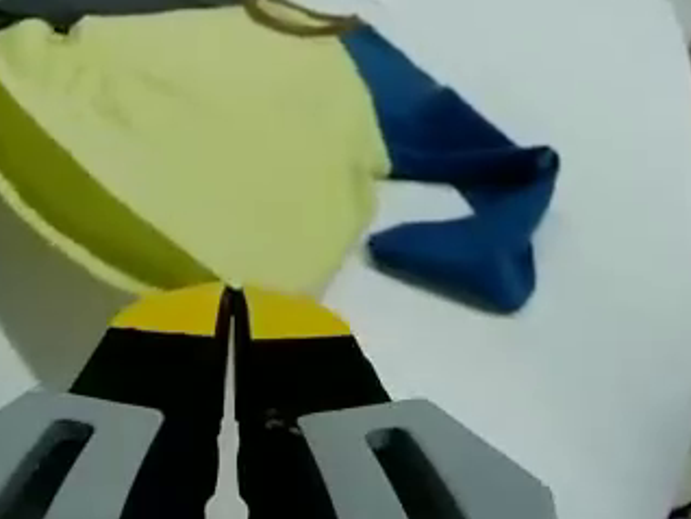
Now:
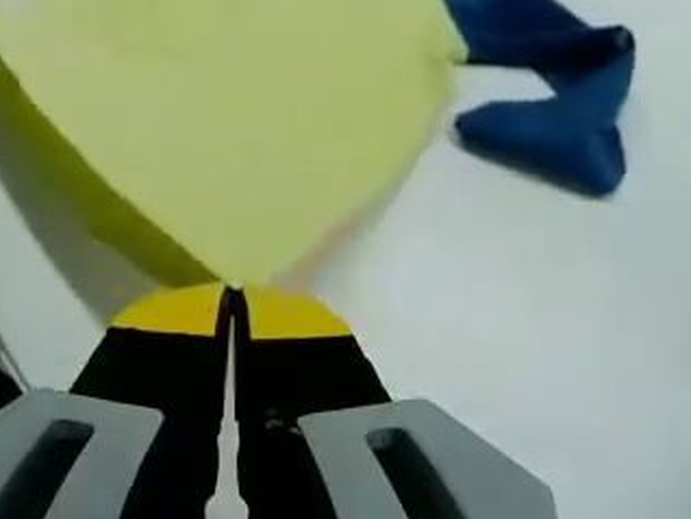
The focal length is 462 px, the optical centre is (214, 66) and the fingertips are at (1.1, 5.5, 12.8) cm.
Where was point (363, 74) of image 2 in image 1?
[287, 187]
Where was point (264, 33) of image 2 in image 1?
[196, 138]
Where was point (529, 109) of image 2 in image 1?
[444, 229]
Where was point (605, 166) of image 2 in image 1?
[513, 284]
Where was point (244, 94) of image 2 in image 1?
[172, 198]
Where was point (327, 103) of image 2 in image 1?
[249, 214]
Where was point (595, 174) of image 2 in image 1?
[503, 292]
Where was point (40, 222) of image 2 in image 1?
out of view
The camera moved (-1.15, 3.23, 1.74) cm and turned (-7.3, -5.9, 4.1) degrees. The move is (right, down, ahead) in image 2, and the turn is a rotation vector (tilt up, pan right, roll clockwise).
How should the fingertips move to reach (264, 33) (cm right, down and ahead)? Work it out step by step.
Same point in image 1: (196, 138)
Lens distortion: small
With the camera's turn undone = (196, 138) rotated by (7.3, 5.9, -4.1) degrees = (247, 78)
Disparity in y = 78 - 33 = 45 px
Pixels from centre = 78 - 66 = 12 px
Depth = (focal length * move down - pixels from centre * move ahead) / disparity = (462 * 3.23 - 12 * 1.74) / 45 = (1492.26 - 20.88) / 45 = 1471.38 / 45 = 32.7 cm
Right of the camera = (x - centre x) * depth / focal length = (264 - 214) * 32.7 / 462 = 3.5 cm
Down from the camera = (y - centre y) * depth / focal length = (33 - 66) * 32.7 / 462 = -2.3 cm
Offset = (right, down, depth) - fingertips = (3.5, -2.3, 32.7) - (1.1, 5.5, 12.8) = (2.4, -7.8, 19.9) cm
Between the fingers? no
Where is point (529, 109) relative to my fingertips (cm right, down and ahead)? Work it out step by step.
Same point in image 1: (444, 229)
Lens distortion: too large to triangulate
Depth: about 22.7 cm
Right of the camera: about 18.6 cm
Down from the camera: about 2.5 cm
Offset = (right, down, depth) - fingertips = (18.6, 2.5, 22.7) - (1.1, 5.5, 12.8) = (17.5, -3.0, 9.9) cm
Between the fingers? no
